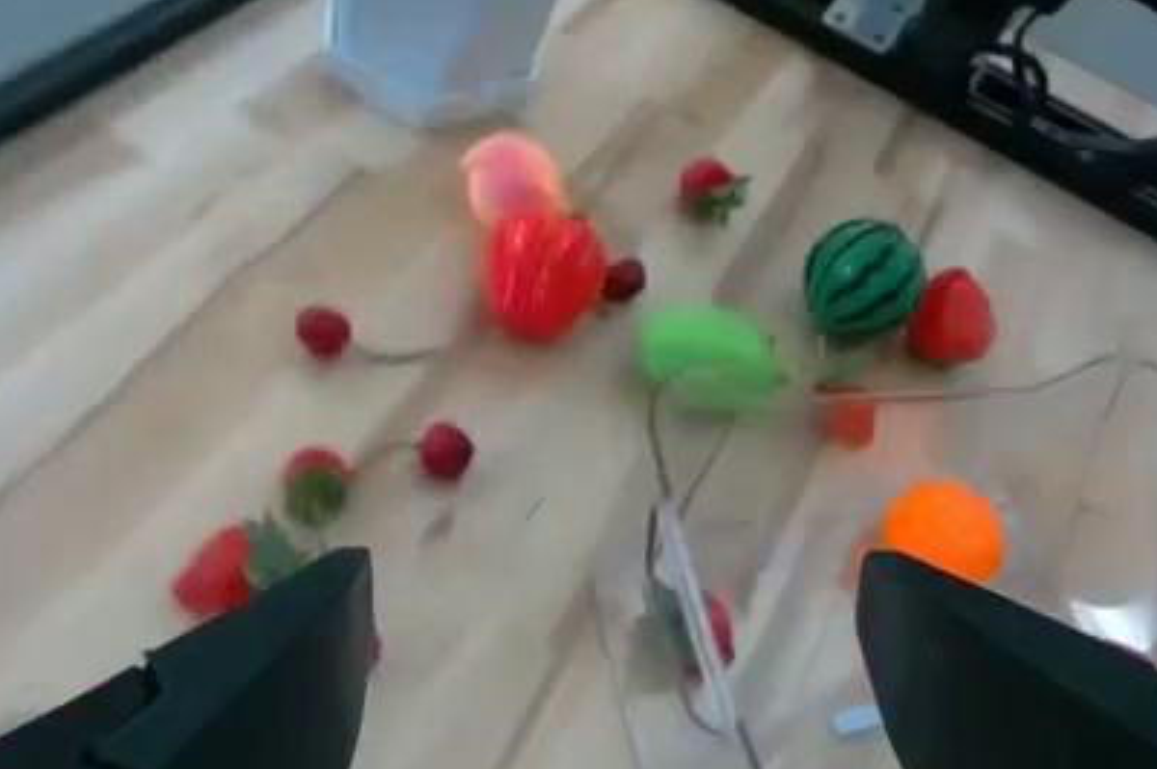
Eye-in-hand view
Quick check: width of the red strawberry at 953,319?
4.2cm.

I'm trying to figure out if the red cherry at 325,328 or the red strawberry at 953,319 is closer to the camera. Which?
The red cherry.

